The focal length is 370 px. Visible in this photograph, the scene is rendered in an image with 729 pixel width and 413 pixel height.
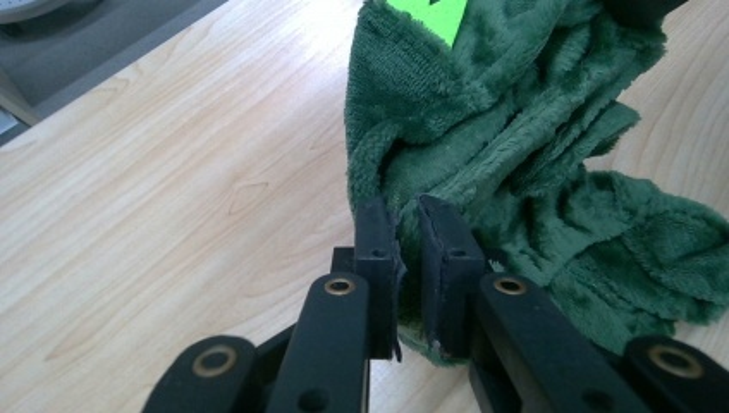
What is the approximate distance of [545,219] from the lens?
6.95 inches

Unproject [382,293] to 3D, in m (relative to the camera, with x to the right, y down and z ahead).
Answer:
(0.004, 0.018, 0.078)

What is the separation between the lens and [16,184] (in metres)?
0.27

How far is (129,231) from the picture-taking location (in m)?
0.24

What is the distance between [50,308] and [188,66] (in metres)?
0.20

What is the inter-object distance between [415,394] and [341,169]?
0.14 m

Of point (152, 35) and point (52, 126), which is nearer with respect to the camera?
point (52, 126)

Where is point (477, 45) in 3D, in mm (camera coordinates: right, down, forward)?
(35, -51, 117)

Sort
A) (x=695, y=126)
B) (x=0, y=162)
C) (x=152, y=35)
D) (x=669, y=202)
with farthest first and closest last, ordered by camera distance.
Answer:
(x=152, y=35) > (x=0, y=162) > (x=695, y=126) > (x=669, y=202)

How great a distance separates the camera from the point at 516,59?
11.0 cm

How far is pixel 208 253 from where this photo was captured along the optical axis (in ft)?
0.75

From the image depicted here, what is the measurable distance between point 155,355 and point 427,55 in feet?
0.67

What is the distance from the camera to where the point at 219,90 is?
0.957ft

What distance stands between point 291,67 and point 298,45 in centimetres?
2.6

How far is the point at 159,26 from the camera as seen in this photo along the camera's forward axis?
1.25 m

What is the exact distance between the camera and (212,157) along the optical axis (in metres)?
0.26

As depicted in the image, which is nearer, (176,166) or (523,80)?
(523,80)

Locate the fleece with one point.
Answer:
(532, 155)
